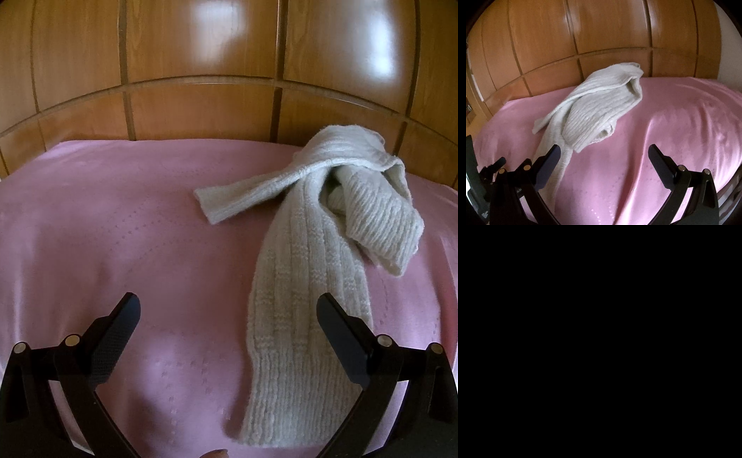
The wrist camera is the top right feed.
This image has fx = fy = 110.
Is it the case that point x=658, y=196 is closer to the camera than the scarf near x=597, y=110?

yes

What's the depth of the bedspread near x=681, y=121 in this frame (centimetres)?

about 26.8 cm

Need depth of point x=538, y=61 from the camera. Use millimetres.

about 485 mm

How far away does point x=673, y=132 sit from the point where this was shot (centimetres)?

about 25.2 cm

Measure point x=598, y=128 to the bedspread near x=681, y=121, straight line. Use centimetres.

about 24.9 cm

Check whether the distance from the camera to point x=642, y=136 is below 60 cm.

yes

